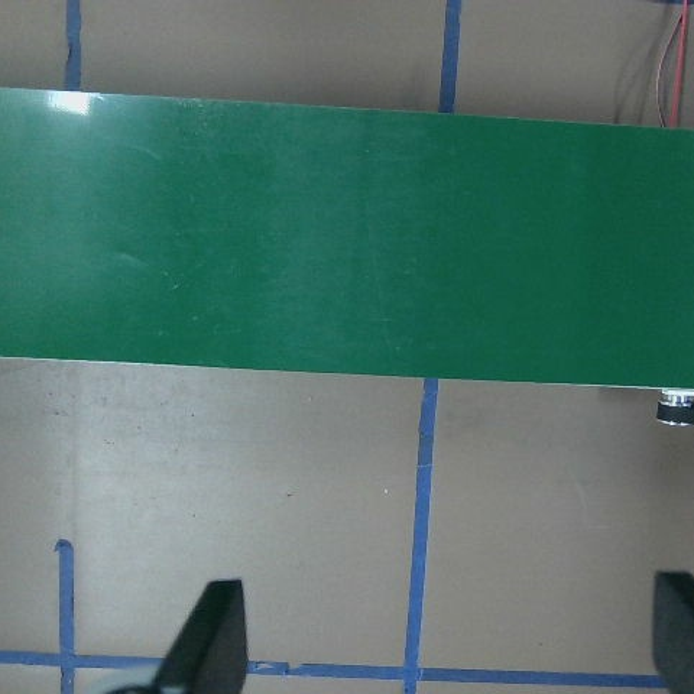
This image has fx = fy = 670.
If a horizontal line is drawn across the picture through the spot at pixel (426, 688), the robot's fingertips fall above it.
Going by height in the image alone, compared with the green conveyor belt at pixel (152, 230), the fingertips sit lower.
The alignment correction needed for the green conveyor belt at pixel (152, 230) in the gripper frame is 14.8 cm left and 9.8 cm up.
